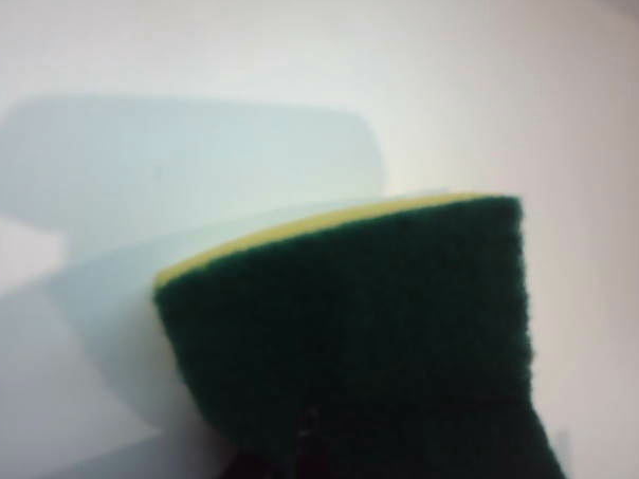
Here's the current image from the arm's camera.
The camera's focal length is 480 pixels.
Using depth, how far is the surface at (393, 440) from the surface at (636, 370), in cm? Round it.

Estimated: 8 cm.

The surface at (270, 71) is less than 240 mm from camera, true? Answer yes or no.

Yes

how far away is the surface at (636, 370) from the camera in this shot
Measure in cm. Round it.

The surface at (636, 370) sits about 13 cm away.

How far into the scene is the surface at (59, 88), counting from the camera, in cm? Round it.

Somewhere near 9 cm.

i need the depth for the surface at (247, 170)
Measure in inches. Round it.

Roughly 4 in.

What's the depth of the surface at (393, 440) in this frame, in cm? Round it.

It's roughly 9 cm from the lens.

